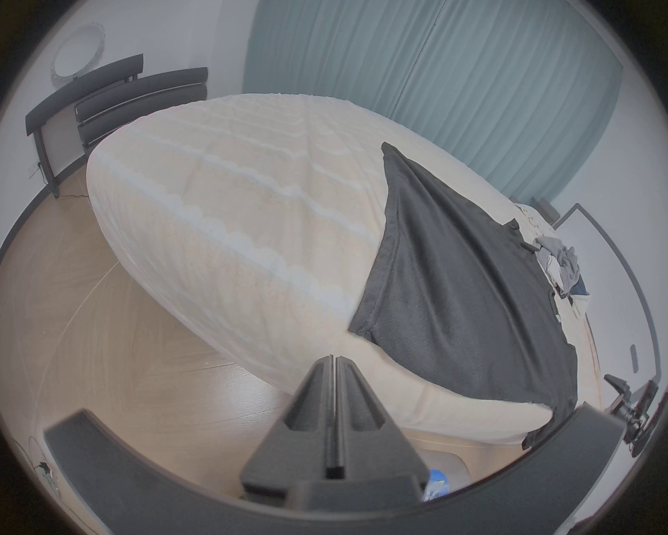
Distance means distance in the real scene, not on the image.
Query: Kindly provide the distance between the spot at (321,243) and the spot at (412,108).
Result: 1689 mm
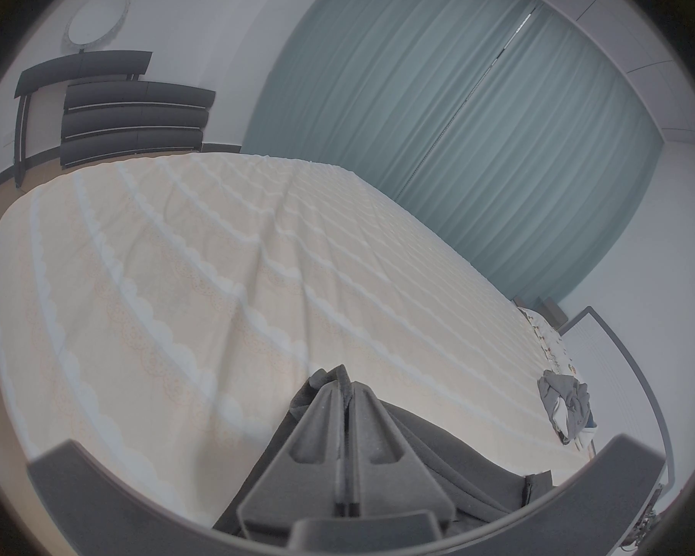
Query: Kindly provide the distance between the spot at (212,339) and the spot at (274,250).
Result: 149 mm
